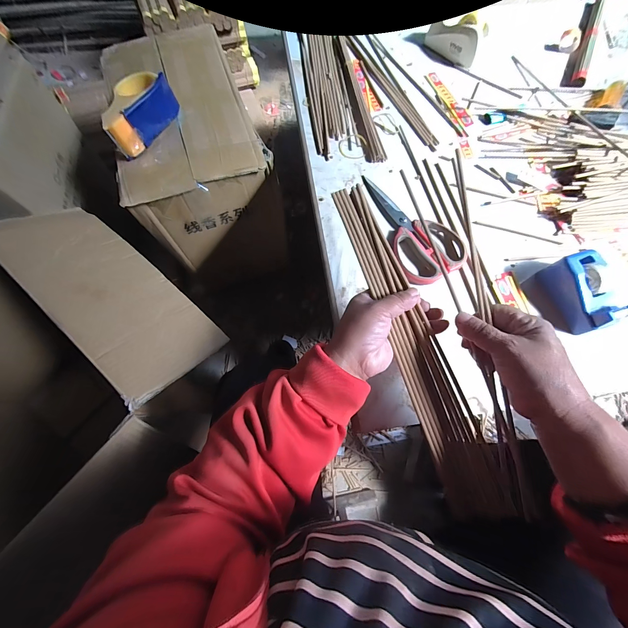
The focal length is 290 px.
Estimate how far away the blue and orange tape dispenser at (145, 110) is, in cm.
51.7
